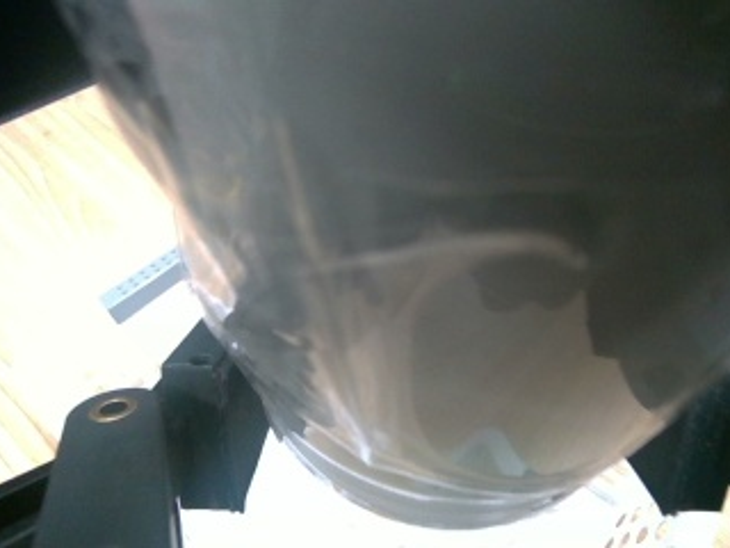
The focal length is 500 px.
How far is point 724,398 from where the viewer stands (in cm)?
6.8

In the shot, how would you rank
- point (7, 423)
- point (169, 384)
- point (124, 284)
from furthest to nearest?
point (7, 423) → point (124, 284) → point (169, 384)

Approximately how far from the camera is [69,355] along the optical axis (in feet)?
1.013

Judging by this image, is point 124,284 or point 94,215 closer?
point 124,284

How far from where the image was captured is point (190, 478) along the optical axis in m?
0.078

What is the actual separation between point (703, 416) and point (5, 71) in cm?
187.7

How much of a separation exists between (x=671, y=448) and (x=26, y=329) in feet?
1.176

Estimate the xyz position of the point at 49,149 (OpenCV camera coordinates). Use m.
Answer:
(-0.266, -0.105, 0.428)

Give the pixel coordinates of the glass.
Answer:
(475,254)

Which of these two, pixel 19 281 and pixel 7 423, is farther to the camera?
pixel 19 281

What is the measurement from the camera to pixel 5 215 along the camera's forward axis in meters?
0.381

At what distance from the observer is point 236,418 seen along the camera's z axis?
79 millimetres

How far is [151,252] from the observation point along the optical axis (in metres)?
0.361

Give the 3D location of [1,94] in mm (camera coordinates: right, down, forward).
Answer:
(-1063, -525, 1490)

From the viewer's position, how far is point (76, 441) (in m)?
0.061

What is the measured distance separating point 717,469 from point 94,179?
444mm

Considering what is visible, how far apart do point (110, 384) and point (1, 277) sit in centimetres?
12.5

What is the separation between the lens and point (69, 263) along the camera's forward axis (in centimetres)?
35.3
